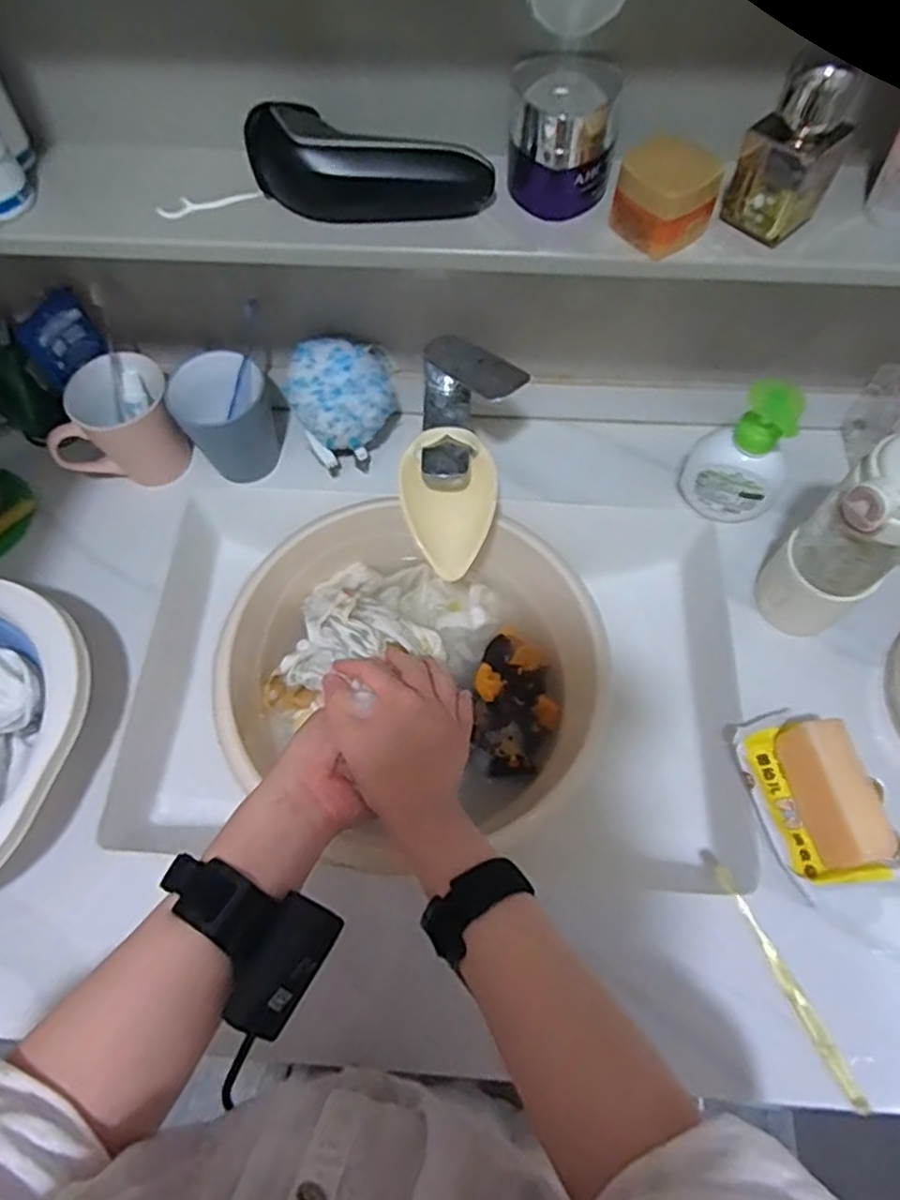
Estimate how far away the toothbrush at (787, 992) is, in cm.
51.1
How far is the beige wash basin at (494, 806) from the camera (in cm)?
64.8
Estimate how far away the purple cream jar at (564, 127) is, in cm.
44.5
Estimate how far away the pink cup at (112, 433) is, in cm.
68.2
